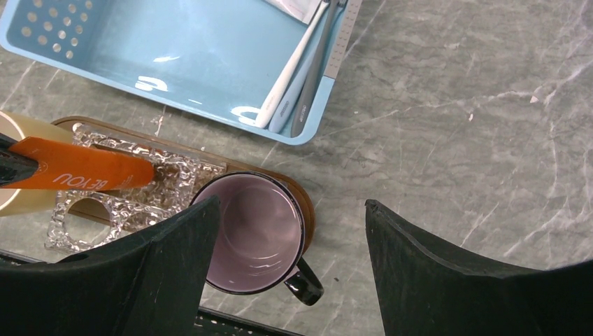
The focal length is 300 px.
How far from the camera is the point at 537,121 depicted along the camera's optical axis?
1.108 ft

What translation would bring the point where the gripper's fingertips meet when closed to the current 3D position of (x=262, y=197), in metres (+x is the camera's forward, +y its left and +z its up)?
(0.148, 0.033, -0.012)

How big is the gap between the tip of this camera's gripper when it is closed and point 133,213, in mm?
147

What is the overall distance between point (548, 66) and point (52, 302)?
1.496 ft

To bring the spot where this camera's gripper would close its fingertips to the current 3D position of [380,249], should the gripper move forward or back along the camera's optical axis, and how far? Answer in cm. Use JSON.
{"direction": "back", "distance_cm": 3.2}

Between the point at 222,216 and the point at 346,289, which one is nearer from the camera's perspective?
the point at 222,216

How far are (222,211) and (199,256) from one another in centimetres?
16.5

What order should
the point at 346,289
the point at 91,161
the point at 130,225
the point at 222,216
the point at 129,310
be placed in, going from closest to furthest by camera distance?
1. the point at 129,310
2. the point at 91,161
3. the point at 130,225
4. the point at 222,216
5. the point at 346,289

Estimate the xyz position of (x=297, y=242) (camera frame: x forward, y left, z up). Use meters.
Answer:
(0.228, 0.003, -0.057)

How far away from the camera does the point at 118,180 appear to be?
22.6 cm

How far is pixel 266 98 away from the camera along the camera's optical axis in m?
0.338

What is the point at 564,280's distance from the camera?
39 mm

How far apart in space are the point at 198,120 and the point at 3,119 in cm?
15.9

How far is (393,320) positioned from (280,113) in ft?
0.852

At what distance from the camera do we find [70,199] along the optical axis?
0.230m

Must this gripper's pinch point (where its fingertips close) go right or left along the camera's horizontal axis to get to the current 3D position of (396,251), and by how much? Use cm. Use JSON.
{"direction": "right", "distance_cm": 3.6}

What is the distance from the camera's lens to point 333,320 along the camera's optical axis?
0.326 metres

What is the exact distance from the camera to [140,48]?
0.346 metres

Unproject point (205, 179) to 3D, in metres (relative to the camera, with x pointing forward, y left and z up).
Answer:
(0.232, 0.074, -0.010)

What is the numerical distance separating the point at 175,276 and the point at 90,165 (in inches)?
5.81

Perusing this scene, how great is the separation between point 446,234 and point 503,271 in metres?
0.299

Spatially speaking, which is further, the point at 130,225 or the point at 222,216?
the point at 222,216

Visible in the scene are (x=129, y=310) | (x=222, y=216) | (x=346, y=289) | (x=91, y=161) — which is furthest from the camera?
(x=346, y=289)

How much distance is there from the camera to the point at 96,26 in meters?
0.343

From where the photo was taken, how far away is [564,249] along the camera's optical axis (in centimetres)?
32.8

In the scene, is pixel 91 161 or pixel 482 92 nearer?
pixel 91 161

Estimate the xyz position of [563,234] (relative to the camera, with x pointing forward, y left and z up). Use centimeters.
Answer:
(33.0, -28.7, -7.4)
